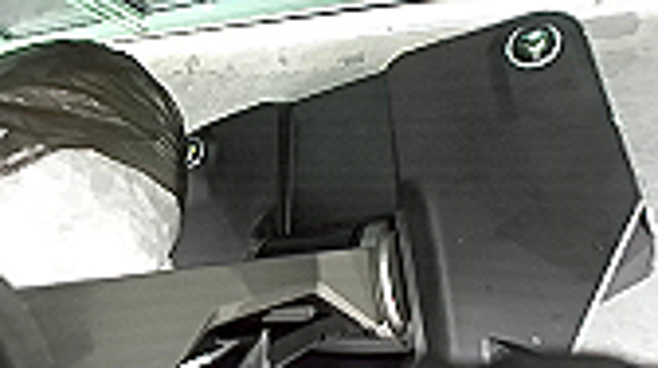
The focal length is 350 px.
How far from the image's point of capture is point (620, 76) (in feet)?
1.924

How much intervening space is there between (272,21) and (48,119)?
68.9 cm

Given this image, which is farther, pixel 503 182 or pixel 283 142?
pixel 283 142

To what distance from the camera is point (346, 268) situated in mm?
312

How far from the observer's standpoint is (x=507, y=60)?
0.407 metres

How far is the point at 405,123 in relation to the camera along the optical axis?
45.3 centimetres

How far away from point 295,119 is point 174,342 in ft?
1.503

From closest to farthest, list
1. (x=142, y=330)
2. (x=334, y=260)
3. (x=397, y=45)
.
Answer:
1. (x=142, y=330)
2. (x=334, y=260)
3. (x=397, y=45)

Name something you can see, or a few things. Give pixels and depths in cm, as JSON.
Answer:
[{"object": "trash bag", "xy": [107, 99], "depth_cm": 35.3}]

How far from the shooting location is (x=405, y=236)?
0.425m

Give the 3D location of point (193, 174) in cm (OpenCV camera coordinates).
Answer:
(-24.3, -1.7, 64.1)

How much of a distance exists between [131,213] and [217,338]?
157mm

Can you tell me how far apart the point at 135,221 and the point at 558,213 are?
42.2 centimetres

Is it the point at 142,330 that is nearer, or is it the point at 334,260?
the point at 142,330

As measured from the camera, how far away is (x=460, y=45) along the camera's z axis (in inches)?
16.92

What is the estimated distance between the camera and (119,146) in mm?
340

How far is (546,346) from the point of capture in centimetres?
34.3

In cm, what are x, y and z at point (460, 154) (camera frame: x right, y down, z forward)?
(15.7, -3.5, 42.1)
